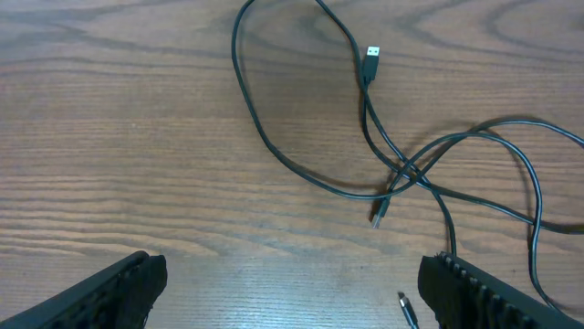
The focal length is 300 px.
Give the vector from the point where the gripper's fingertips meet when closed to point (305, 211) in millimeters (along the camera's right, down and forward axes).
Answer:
(12, 13, 206)

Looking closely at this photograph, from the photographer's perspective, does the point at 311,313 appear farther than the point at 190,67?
No

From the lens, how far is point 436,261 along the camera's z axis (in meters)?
0.086

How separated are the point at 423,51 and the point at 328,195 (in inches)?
7.59

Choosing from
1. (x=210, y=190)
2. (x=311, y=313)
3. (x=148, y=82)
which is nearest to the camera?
(x=311, y=313)

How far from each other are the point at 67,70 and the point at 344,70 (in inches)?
12.39

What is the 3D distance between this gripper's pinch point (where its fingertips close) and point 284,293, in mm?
214

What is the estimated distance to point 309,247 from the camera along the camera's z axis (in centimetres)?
29.6

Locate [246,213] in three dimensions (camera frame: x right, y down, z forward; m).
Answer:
(-0.048, 0.049, 0.303)

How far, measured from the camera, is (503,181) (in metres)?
0.302

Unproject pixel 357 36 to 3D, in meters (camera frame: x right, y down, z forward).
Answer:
(0.071, -0.146, 0.334)

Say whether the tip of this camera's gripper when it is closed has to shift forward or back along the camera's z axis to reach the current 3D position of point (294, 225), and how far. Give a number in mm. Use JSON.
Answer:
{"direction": "forward", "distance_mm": 204}

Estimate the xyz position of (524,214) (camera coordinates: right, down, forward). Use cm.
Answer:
(23.2, 4.9, 29.6)

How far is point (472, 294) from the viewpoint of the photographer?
0.070m

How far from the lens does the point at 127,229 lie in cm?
30.3

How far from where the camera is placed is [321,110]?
320 millimetres

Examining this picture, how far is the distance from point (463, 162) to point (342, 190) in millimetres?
129

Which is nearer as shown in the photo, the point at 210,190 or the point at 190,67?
the point at 210,190

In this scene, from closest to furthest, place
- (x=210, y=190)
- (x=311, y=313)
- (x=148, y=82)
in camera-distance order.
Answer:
(x=311, y=313)
(x=210, y=190)
(x=148, y=82)

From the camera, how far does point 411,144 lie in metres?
0.311

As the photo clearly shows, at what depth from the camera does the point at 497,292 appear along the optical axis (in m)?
0.067

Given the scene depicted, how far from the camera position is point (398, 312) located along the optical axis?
0.283m

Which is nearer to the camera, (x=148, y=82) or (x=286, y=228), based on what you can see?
(x=286, y=228)

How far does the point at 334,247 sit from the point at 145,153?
22.1cm

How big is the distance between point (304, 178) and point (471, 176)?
0.566 ft

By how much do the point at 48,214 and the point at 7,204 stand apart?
4.7cm

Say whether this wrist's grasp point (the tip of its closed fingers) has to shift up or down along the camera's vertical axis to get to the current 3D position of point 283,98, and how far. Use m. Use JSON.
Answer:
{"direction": "up", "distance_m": 0.107}
